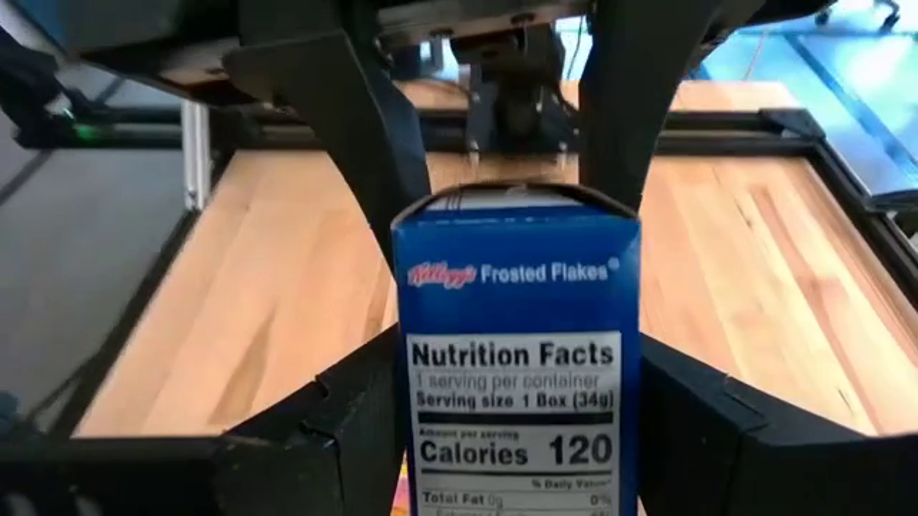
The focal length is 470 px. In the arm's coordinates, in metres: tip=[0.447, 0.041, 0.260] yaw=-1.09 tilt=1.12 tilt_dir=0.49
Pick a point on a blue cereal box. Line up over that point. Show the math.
Blue cereal box: pixel (518, 252)
Where the gripper would land: (513, 337)
Error right in the image ≈ -0.001 m
Error up in the image ≈ -0.007 m (measured parallel to the ground, though from here the point appears above the landing spot)
Image right, in the arm's axes = (cos(yaw), sin(yaw)) = (cos(-1.09), sin(-1.09)) = (0.462, -0.887)
Image up, in the arm's axes = (-sin(yaw), cos(yaw)) = (0.887, 0.462)
Move = error right × image right + error up × image up = -0.001 × (0.462, -0.887) + (-0.007) × (0.887, 0.462) = (-0.007, -0.002) m
Goal = tip + move = (0.447, 0.041) + (-0.007, -0.002) = (0.440, 0.039) m
Length of the move = √((-0.007)² + (-0.002)²) = 0.007 m
Lined up before moving (within 0.02 m)? 0.007 < 0.02, so yes
